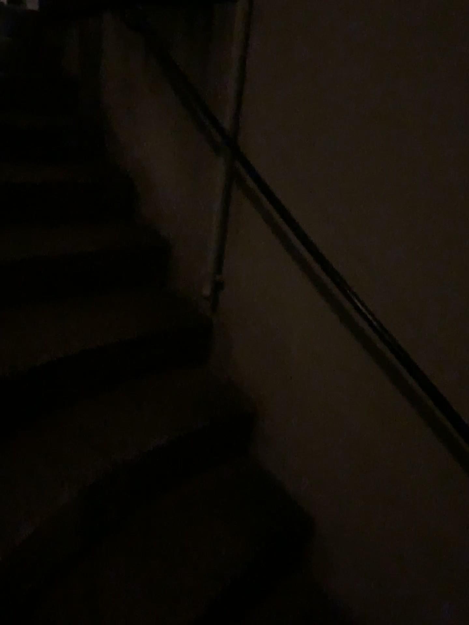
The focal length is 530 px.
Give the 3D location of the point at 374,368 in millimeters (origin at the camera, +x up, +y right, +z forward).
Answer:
(-153, 339, 1272)

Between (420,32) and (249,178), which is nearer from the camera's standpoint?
(420,32)

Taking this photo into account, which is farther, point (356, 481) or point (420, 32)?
point (356, 481)

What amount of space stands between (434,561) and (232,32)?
1.50 meters

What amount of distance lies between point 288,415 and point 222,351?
0.37 meters

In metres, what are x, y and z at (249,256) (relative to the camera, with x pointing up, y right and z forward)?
(0.15, 0.05, 1.64)

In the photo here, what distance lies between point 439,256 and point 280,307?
1.78 feet

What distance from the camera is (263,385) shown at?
5.39 feet

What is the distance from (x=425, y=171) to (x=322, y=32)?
460mm

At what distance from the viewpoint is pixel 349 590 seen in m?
1.40

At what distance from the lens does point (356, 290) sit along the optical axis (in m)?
1.28

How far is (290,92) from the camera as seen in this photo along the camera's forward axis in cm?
138

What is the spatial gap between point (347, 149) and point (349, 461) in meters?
0.79

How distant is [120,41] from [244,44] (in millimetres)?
883

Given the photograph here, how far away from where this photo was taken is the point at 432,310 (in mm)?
1118

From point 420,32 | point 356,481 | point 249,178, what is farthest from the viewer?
point 249,178

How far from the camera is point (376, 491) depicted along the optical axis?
1301mm

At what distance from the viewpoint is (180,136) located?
186cm

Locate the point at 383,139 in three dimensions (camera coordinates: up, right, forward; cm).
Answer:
(37, 33, 117)

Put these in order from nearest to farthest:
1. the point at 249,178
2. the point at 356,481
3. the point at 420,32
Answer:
1. the point at 420,32
2. the point at 356,481
3. the point at 249,178

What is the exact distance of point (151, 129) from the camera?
2008 millimetres

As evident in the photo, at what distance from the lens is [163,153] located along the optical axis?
1.97 metres
